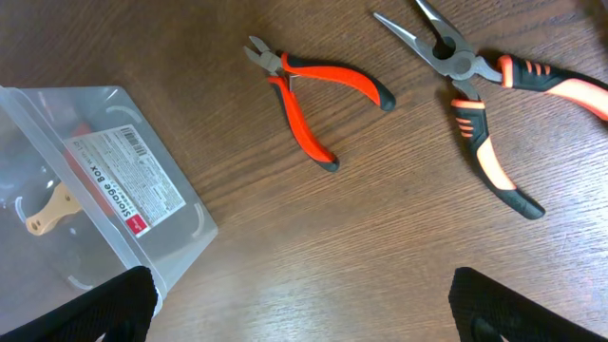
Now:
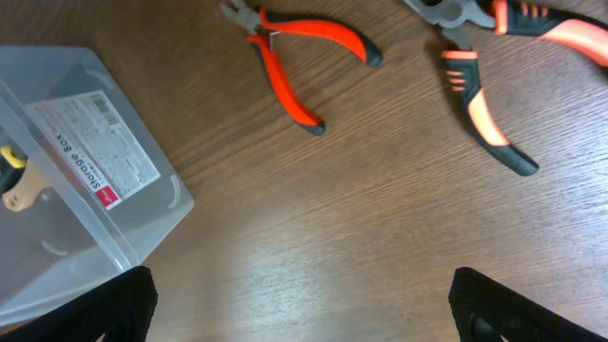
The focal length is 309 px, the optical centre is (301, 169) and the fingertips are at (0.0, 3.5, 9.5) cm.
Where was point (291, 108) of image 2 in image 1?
[306, 144]
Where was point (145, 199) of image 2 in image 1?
[172, 226]
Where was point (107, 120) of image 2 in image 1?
[136, 151]
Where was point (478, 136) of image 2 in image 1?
[485, 179]
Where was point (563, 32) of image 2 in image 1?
[565, 89]
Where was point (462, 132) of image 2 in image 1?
[470, 174]
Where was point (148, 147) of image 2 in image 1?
[174, 177]
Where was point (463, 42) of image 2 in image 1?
[471, 92]
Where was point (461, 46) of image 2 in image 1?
[470, 96]
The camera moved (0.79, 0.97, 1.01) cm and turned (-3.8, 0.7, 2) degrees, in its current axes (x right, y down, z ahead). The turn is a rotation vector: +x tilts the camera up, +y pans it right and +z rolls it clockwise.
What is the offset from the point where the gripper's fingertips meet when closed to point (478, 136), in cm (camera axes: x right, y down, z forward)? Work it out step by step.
Match in image 1: (485, 179)
Lens distortion: small
With the camera's turn undone = (485, 179) rotated by (3.8, -0.7, -2) degrees = (480, 152)
Shift in y = 152 - 136 = 16 px
Pixels from centre = 152 - 169 = -17 px
Depth = (focal length * move down - pixels from centre * move ahead) / shift = (309 * 0.97 - (-17) * 1.01) / 16 = (299.73 - (-17.17)) / 16 = 316.9 / 16 = 19.8 cm
Right of the camera = (x - centre x) * depth / focal length = (478 - 301) * 19.8 / 309 = 11.3 cm
Down from the camera = (y - centre y) * depth / focal length = (136 - 169) * 19.8 / 309 = -2.1 cm
Offset = (right, down, depth) - fingertips = (11.3, -2.1, 19.8) - (0.0, 3.5, 9.5) = (11.3, -5.6, 10.3) cm
Would the fingertips close on that exact spot? no
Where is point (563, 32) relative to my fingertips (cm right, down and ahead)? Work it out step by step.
Match in image 1: (565, 89)
Lens distortion: small
With the camera's turn undone = (565, 89) rotated by (3.8, -0.7, -2) degrees = (561, 58)
Shift in y = 58 - 32 = 26 px
Pixels from centre = 58 - 169 = -111 px
Depth = (focal length * move down - pixels from centre * move ahead) / shift = (309 * 0.97 - (-111) * 1.01) / 26 = (299.73 - (-112.11)) / 26 = 411.84 / 26 = 15.8 cm
Right of the camera: about 13.6 cm
Down from the camera: about -7.1 cm
Offset = (right, down, depth) - fingertips = (13.6, -7.1, 15.8) - (0.0, 3.5, 9.5) = (13.6, -10.6, 6.3) cm
Would the fingertips close on that exact spot? no
